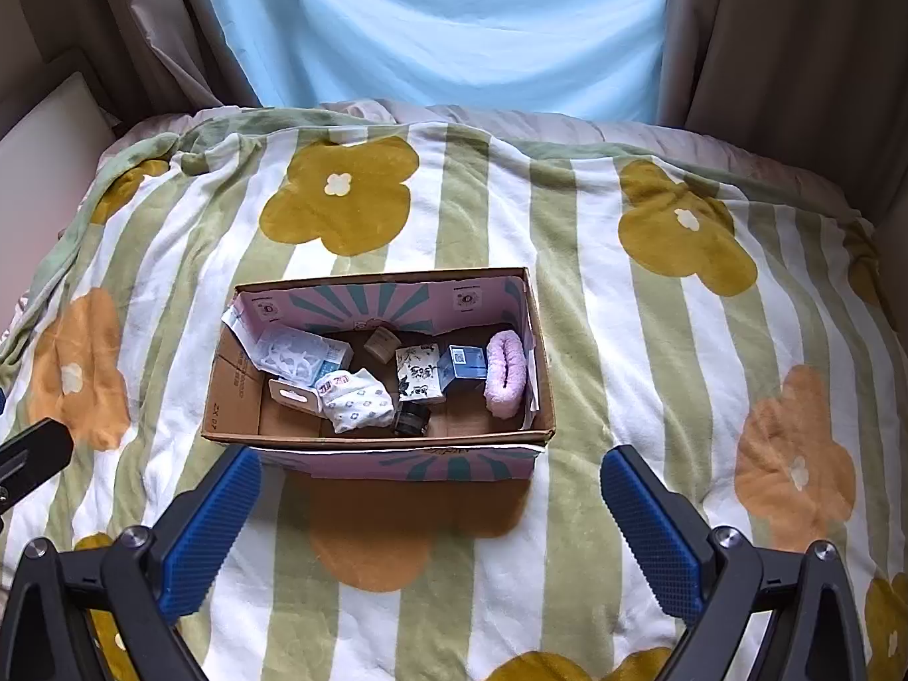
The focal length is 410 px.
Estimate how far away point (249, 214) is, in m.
0.61
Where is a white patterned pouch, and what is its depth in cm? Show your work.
Location: (361, 401)
Opposite edges: (318, 405), (389, 395)
Size in the image = √((389 − 318)² + (405 − 395)²) = 72 px
True size ≈ 7.4 cm
Depth = focal length × true size ÷ size in the image = 410 × 7.4 ÷ 72 = 42.1 cm
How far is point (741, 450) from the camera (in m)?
0.36
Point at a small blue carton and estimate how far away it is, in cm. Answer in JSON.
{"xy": [464, 368], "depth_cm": 40.1}
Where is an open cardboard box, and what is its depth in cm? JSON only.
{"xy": [387, 454], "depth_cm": 33.0}
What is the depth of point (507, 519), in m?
0.36
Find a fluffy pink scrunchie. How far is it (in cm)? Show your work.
Location: (507, 374)
Opposite edges: (503, 419), (508, 330)
Size in the image = √((508 − 503)² + (419 − 330)²) = 89 px
True size ≈ 9.0 cm
Depth = focal length × true size ÷ size in the image = 410 × 9.0 ÷ 89 = 41.5 cm
